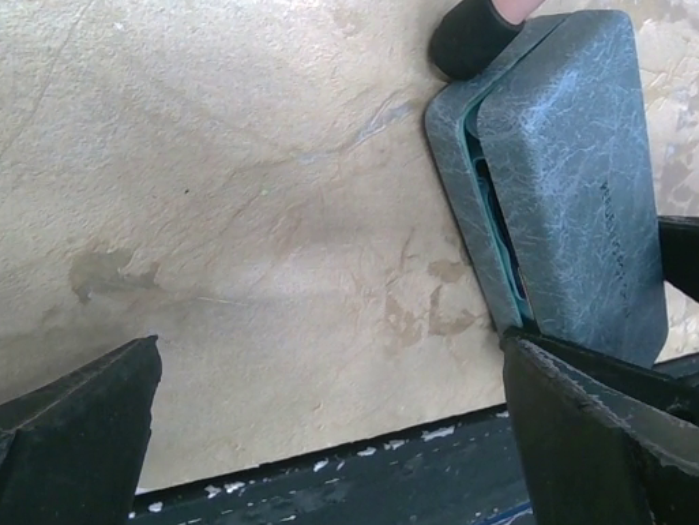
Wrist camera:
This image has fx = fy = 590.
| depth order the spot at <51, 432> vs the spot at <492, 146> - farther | the spot at <492, 146> |
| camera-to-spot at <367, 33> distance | 16.8 centimeters |
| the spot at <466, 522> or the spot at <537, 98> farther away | the spot at <466, 522> |
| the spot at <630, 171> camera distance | 20.0 centimeters |
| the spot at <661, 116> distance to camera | 26.7 centimeters |
